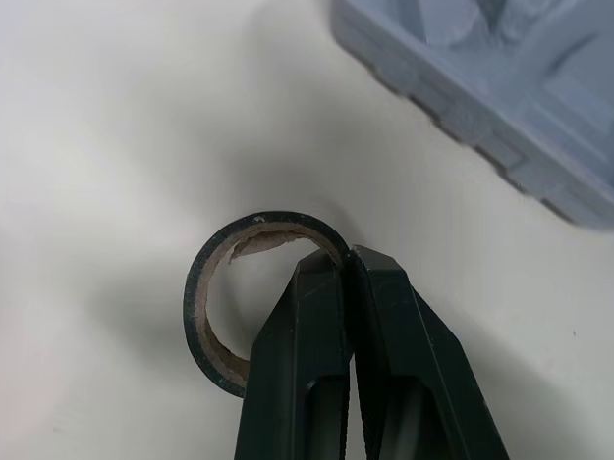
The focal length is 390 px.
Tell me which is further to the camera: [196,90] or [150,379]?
[196,90]

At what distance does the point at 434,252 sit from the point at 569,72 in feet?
0.269

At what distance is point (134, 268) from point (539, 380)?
0.383 feet

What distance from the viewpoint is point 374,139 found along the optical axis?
0.387 ft

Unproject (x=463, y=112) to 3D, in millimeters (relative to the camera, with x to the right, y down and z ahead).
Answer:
(45, -34, 109)

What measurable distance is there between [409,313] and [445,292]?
0.155 feet

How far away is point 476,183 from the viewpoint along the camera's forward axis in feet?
0.388

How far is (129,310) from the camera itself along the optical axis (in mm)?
98

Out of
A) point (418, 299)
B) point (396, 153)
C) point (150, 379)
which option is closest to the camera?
point (418, 299)

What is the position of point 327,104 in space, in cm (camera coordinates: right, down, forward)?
(0.6, -3.9, 11.9)

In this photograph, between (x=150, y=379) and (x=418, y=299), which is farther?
(x=150, y=379)

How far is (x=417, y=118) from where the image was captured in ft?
0.399

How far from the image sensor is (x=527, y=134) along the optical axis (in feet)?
0.337

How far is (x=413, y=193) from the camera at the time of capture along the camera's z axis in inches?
4.52

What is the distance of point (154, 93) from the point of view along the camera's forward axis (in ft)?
0.383

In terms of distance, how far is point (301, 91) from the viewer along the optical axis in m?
0.120

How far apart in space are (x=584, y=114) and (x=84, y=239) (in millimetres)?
160
